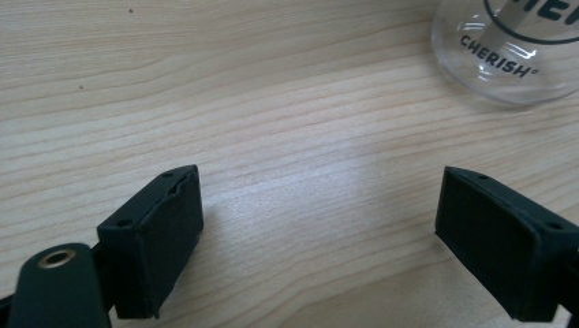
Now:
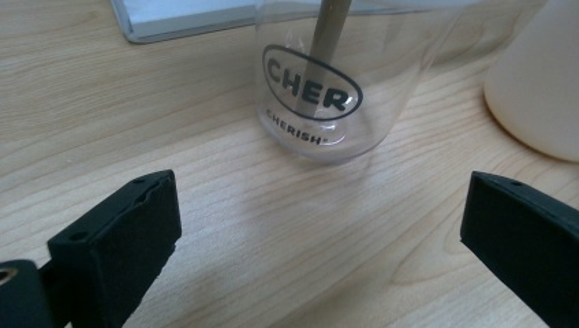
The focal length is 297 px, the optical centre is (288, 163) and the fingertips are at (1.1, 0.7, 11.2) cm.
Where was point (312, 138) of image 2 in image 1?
[517, 69]
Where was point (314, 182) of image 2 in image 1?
[491, 125]
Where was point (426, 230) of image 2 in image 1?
out of view
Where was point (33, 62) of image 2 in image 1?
out of view
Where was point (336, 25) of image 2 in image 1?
out of view
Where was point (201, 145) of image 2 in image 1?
[368, 75]
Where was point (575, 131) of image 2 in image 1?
out of view
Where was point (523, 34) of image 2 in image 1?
out of view
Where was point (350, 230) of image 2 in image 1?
[537, 177]
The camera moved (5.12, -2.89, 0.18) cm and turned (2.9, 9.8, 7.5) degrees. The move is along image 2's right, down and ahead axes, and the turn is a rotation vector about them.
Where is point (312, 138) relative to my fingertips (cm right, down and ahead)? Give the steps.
Same point in image 1: (517, 69)
Lens distortion: small
With the camera's turn undone = (517, 69) rotated by (-2.9, -9.8, -7.5) degrees = (431, 71)
Parallax in x = 431 - 312 = 119 px
Pixels from centre = 431 - 288 = 143 px
Depth = (focal length · move right - pixels from centre · move ahead) / parallax = (297 · 5.12 - 143 · 0.18) / 119 = (1520.64 - 25.74) / 119 = 1494.9 / 119 = 12.6 cm
Right of the camera = (x - centre x) · depth / focal length = (312 - 288) · 12.6 / 297 = 1.0 cm
Down from the camera = (y - centre y) · depth / focal length = (138 - 163) · 12.6 / 297 = -1.1 cm
From the fingertips = (right, down, depth) - fingertips = (1.0, -1.1, 12.6) - (1.1, 0.7, 11.2) = (-0.1, -1.8, 1.4) cm
If I closed now, would that point be between the fingertips? no
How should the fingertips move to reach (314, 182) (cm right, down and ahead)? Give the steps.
Same point in image 1: (491, 125)
Lens distortion: small
With the camera's turn undone = (491, 125) rotated by (-2.9, -9.8, -7.5) degrees = (418, 122)
Parallax in x = 418 - 314 = 104 px
Pixels from centre = 418 - 288 = 130 px
Depth = (focal length · move right - pixels from centre · move ahead) / parallax = (297 · 5.12 - 130 · 0.18) / 104 = (1520.64 - 23.4) / 104 = 1497.24 / 104 = 14.4 cm
Right of the camera = (x - centre x) · depth / focal length = (314 - 288) · 14.4 / 297 = 1.3 cm
Down from the camera = (y - centre y) · depth / focal length = (182 - 163) · 14.4 / 297 = 0.9 cm
From the fingertips = (right, down, depth) - fingertips = (1.3, 0.9, 14.4) - (1.1, 0.7, 11.2) = (0.2, 0.2, 3.2) cm
If I closed now, would that point be between the fingertips? no
